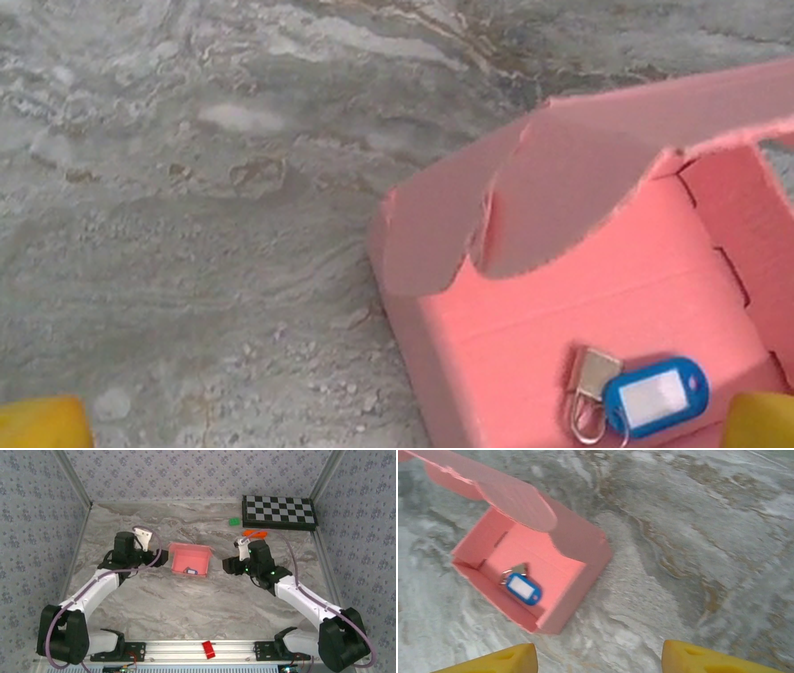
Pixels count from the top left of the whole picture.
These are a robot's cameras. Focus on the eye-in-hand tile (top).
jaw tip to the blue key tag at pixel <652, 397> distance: 18.9 cm
